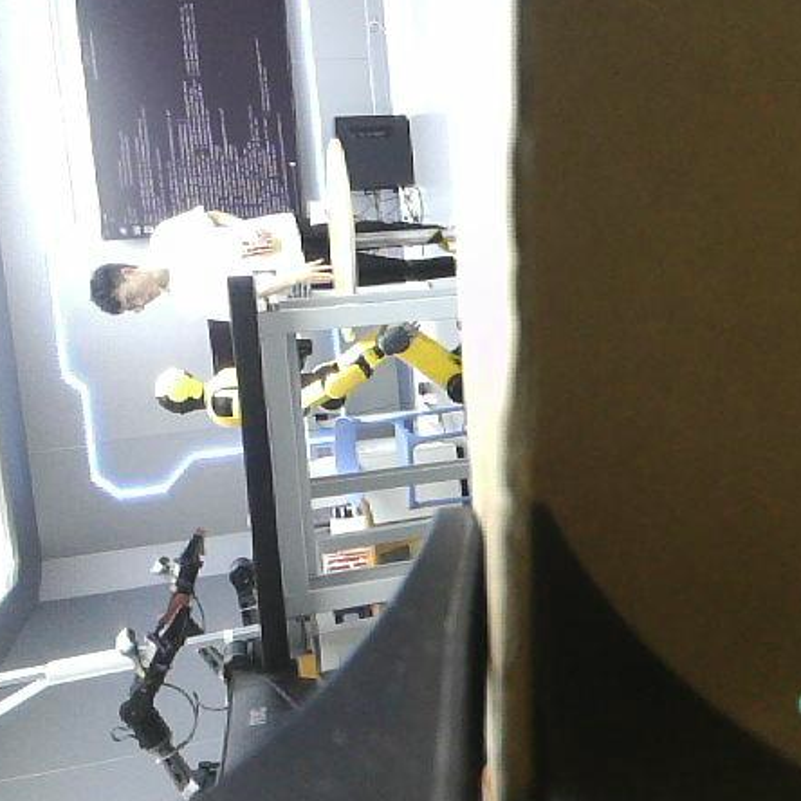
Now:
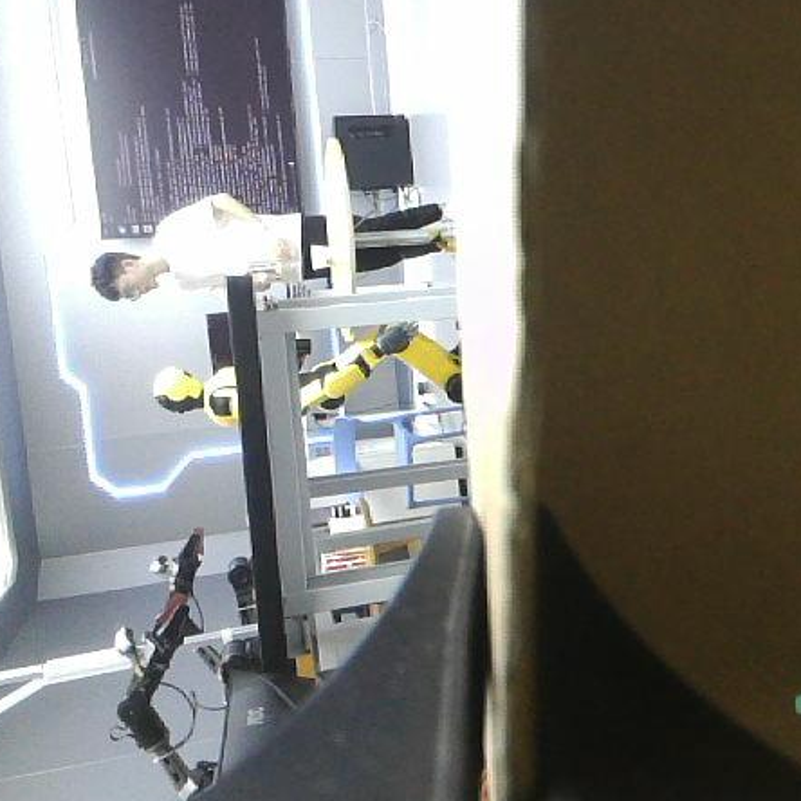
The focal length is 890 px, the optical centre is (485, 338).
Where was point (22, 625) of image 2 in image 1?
[24, 626]
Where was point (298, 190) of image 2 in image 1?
[299, 190]
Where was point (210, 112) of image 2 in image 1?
[210, 113]
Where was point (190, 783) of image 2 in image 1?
[192, 784]
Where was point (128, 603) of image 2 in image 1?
[130, 604]
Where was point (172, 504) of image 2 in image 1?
[174, 504]
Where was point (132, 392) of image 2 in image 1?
[133, 393]
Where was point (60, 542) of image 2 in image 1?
[62, 543]
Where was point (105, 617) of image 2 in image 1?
[107, 618]
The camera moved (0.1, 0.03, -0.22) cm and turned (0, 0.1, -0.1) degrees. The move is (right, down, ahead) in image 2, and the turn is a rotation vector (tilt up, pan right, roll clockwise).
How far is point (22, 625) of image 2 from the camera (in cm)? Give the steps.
Match in image 1: (24, 626)
Lens distortion: small
With the camera's turn undone = (24, 626) rotated by (0, -0.1, 0.1) degrees = (22, 625)
Shift in x = 22 - 22 = 0 px, too small to triangulate
Depth: about 484.2 cm
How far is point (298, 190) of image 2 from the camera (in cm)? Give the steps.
Match in image 1: (299, 190)
Lens distortion: small
With the camera's turn undone = (299, 190) rotated by (0, -0.1, 0.1) degrees = (298, 190)
Shift in x = 298 - 298 = 0 px, too small to triangulate
Depth: about 462.8 cm
